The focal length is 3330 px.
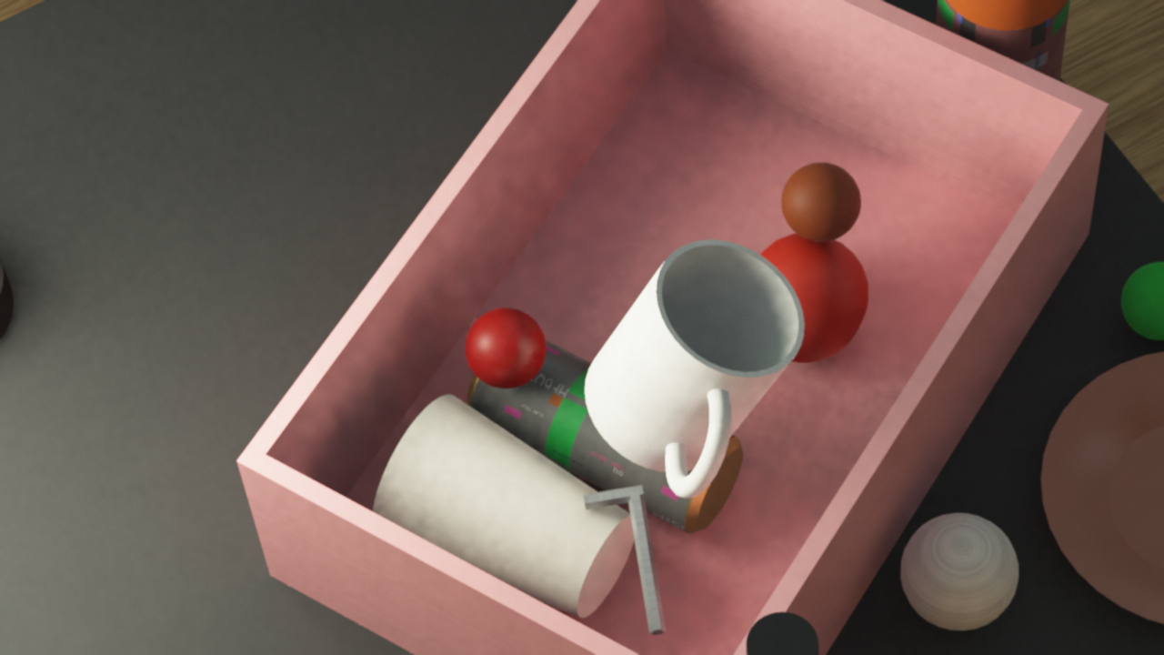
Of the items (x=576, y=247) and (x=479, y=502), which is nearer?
(x=479, y=502)

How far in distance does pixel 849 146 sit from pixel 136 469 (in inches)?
16.23

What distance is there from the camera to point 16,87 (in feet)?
5.973

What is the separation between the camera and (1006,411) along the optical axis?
1.688 metres

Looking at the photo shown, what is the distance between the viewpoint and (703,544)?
1.654m

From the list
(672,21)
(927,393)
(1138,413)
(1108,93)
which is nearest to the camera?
(927,393)

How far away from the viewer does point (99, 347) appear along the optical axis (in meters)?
1.734

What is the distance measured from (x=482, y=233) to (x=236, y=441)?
16.5 cm

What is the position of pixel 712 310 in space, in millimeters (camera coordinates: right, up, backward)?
(63, 8, -1612)

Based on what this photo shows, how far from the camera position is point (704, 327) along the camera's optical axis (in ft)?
5.323

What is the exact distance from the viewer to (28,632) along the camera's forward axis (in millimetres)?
1651

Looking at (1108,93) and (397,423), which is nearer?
(397,423)

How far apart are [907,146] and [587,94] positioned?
17.2cm

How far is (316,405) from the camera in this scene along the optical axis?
1.589 meters

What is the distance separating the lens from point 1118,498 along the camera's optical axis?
165.5cm

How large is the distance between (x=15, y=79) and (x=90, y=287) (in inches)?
5.69

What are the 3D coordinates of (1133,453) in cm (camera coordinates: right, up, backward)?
(27.6, -6.3, -166.7)
